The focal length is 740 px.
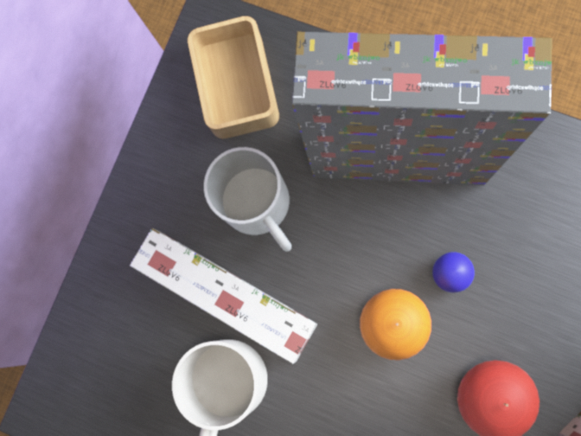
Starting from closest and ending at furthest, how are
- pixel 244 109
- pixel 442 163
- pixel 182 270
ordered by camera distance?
pixel 442 163 < pixel 182 270 < pixel 244 109

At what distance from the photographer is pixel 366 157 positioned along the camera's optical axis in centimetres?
71.4

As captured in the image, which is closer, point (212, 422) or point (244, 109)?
point (212, 422)

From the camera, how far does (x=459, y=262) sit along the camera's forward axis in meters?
0.767

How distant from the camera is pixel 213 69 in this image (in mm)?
860

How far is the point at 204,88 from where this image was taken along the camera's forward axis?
2.733ft

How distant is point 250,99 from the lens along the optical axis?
2.791 feet

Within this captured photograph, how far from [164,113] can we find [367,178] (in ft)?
0.816

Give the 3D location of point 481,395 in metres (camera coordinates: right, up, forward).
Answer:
(0.185, -0.172, 0.721)

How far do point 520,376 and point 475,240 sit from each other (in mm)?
155

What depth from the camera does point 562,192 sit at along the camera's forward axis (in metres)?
0.808

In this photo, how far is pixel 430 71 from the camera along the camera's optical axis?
1.796 ft

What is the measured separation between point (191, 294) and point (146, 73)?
1.942ft

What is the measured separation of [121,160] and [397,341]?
0.377m

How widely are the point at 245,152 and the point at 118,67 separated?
474 mm

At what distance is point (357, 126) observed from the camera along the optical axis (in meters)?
0.606

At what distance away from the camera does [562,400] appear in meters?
0.777

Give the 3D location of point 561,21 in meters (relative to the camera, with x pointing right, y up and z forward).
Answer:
(0.534, 0.388, 1.467)

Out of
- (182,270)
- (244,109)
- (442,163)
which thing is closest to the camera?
(442,163)

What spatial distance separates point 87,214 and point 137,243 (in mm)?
437

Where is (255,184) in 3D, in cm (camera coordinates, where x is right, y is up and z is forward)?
(-4.0, 3.8, 83.5)
